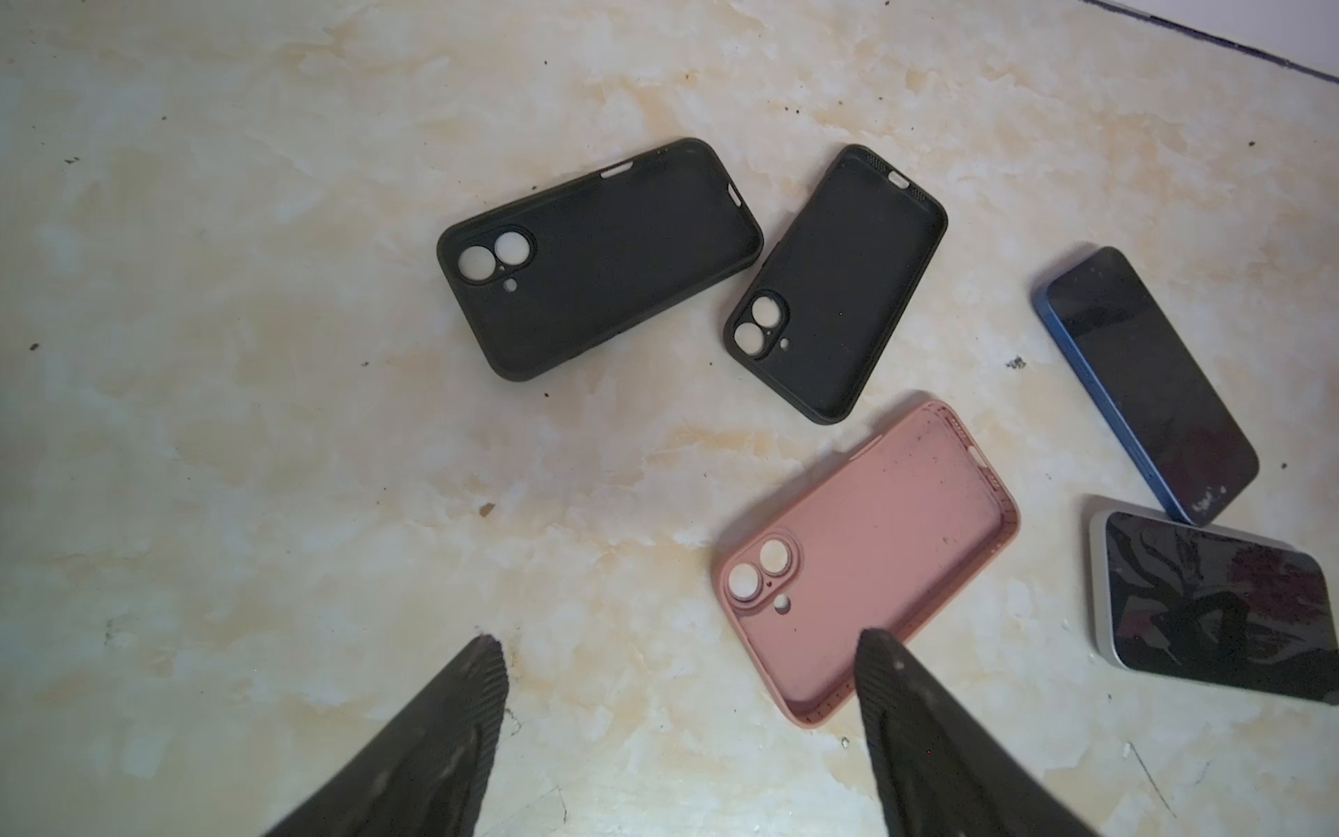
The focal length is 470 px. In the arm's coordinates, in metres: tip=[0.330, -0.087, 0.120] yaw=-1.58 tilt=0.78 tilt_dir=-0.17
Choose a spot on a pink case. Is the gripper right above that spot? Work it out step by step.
Pink case: pixel (869, 559)
Going straight down, the gripper lands at: (631, 609)
Error right in the image ≈ 0.111 m
Error up in the image ≈ 0.018 m
Image right, in the arm's axes = (cos(yaw), sin(yaw)) = (cos(-1.58), sin(-1.58)) = (-0.009, -1.000)
Image up, in the arm's axes = (-sin(yaw), cos(yaw)) = (1.000, -0.009)
Move = error right × image right + error up × image up = 0.111 × (-0.009, -1.000) + 0.018 × (1.000, -0.009) = (0.017, -0.111) m
Target = tip + move = (0.330, -0.087) + (0.017, -0.111) = (0.347, -0.198) m
Length of the move = √(0.017² + (-0.111)²) = 0.112 m
Lined up (within 0.02 m)? 0.112 ≥ 0.02, so no
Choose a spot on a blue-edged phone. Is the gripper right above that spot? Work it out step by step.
Blue-edged phone: pixel (1148, 384)
Going straight down, the gripper lands at: (631, 609)
Error right in the image ≈ 0.287 m
Error up in the image ≈ 0.105 m
Image right, in the arm's axes = (cos(yaw), sin(yaw)) = (cos(-1.58), sin(-1.58)) = (-0.009, -1.000)
Image up, in the arm's axes = (-sin(yaw), cos(yaw)) = (1.000, -0.009)
Move = error right × image right + error up × image up = 0.287 × (-0.009, -1.000) + 0.105 × (1.000, -0.009) = (0.102, -0.288) m
Target = tip + move = (0.330, -0.087) + (0.102, -0.288) = (0.432, -0.375) m
Length of the move = √(0.102² + (-0.288)²) = 0.306 m
Lined up (within 0.02 m)? 0.306 ≥ 0.02, so no
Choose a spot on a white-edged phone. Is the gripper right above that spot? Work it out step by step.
White-edged phone: pixel (1218, 602)
Going straight down, the gripper lands at: (631, 609)
Error right in the image ≈ 0.298 m
Error up in the image ≈ -0.003 m
Image right, in the arm's axes = (cos(yaw), sin(yaw)) = (cos(-1.58), sin(-1.58)) = (-0.009, -1.000)
Image up, in the arm's axes = (-sin(yaw), cos(yaw)) = (1.000, -0.009)
Move = error right × image right + error up × image up = 0.298 × (-0.009, -1.000) + (-0.003) × (1.000, -0.009) = (-0.006, -0.298) m
Target = tip + move = (0.330, -0.087) + (-0.006, -0.298) = (0.324, -0.385) m
Length of the move = √((-0.006)² + (-0.298)²) = 0.298 m
Lined up (within 0.02 m)? 0.298 ≥ 0.02, so no
